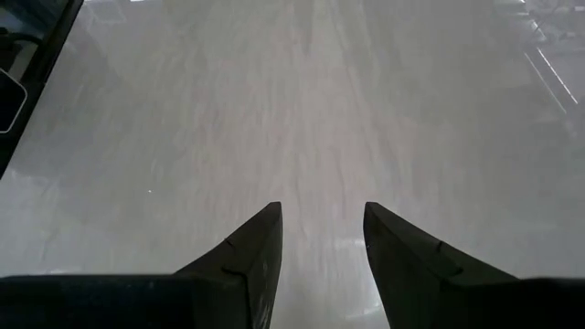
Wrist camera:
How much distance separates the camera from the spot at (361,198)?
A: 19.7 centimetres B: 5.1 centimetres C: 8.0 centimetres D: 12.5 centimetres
A: 19.7 centimetres
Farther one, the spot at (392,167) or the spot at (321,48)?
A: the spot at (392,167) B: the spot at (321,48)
B: the spot at (321,48)
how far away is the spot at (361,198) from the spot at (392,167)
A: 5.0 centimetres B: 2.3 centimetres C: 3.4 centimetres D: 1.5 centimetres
C: 3.4 centimetres
